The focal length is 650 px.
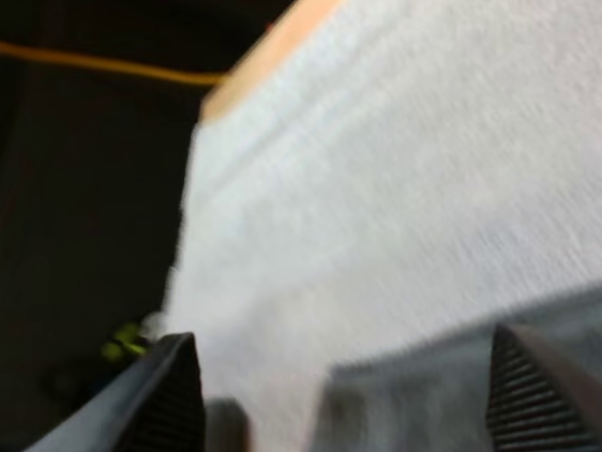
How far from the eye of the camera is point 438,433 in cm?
32.9

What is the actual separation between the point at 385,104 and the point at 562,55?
15.1 centimetres

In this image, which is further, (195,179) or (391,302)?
(195,179)

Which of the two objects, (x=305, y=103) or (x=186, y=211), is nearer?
(x=305, y=103)

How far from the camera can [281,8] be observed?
1.19m

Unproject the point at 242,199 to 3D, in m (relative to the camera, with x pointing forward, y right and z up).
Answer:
(0.643, -0.057, 0.026)

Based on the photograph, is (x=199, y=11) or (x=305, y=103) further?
(x=199, y=11)

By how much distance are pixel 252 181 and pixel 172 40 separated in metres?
0.55

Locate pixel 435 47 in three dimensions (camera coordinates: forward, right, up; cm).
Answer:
(41.1, 8.5, 11.2)

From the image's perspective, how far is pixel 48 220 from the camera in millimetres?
989

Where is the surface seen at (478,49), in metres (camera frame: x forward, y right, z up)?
(0.373, 0.101, 0.101)

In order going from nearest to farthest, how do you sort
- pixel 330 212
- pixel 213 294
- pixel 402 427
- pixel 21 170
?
pixel 402 427 < pixel 330 212 < pixel 213 294 < pixel 21 170

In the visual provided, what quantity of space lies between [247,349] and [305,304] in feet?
0.32

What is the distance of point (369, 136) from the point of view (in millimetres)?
458

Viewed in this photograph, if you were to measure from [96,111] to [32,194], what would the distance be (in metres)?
0.16

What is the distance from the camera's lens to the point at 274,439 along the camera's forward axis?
0.48 metres

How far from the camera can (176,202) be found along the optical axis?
1089 mm

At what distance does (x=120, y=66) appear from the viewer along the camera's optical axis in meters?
1.03

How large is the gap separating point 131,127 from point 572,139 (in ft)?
2.81

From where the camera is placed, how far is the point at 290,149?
1.870 ft

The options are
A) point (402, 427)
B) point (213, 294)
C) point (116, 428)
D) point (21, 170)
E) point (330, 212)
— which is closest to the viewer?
point (116, 428)

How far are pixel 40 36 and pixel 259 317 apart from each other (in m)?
0.66

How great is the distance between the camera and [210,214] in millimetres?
715
